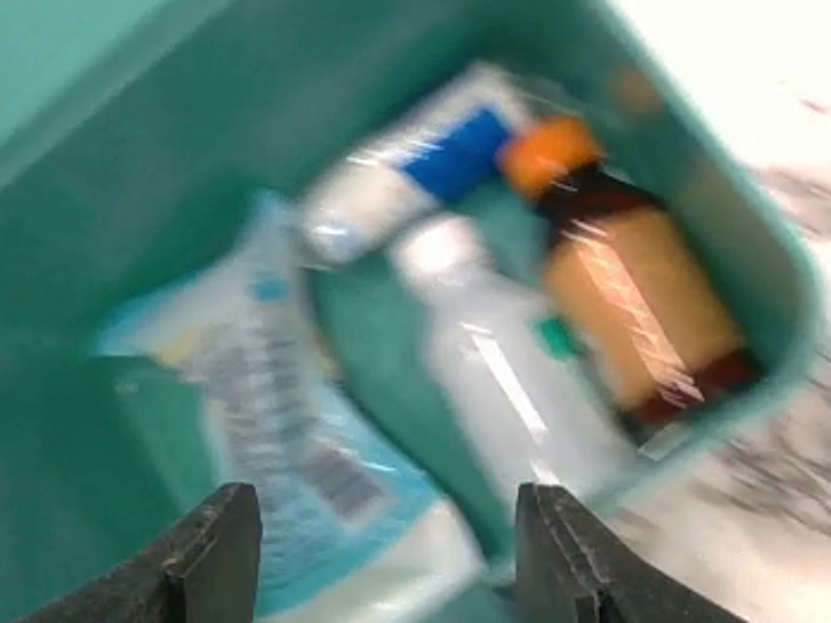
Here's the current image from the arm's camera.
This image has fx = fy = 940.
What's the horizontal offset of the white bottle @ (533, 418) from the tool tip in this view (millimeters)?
Right: 39 millimetres

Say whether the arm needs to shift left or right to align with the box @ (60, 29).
Left

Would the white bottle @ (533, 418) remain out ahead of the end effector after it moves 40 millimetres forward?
Yep

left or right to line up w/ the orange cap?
Right

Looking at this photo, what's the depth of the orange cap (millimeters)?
Roughly 290 millimetres

